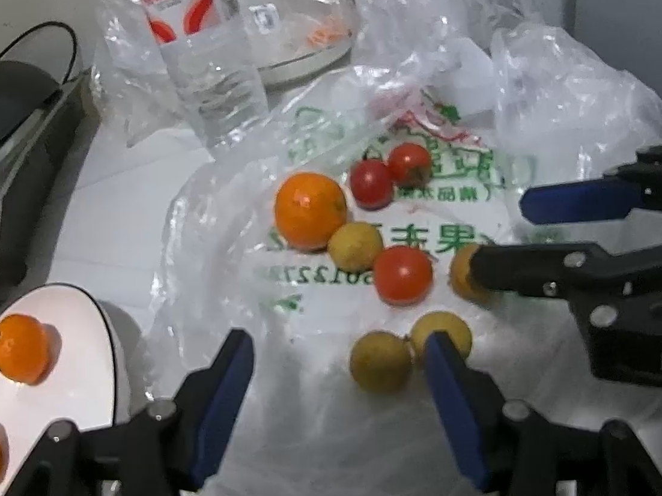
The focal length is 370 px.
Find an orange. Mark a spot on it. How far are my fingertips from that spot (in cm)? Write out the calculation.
Where the fingertips would meet: pixel (334, 343), depth ≈ 13.1 cm
Orange: pixel (310, 202), depth ≈ 18.2 cm
Forward = object depth - fingertip depth = 18.2 - 13.1 = 5.1 cm
Right of the fingertips ≈ -1.2 cm
Down from the fingertips ≈ -5.7 cm
Straight-line distance = √(forward² + right² + down²) = √(5.1² + (-1.2)² + (-5.7)²) = 7.7 cm
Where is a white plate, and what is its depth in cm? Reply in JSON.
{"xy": [83, 388], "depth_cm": 16.0}
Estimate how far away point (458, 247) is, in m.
0.189
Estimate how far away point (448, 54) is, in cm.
19.0
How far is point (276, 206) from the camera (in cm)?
18.9
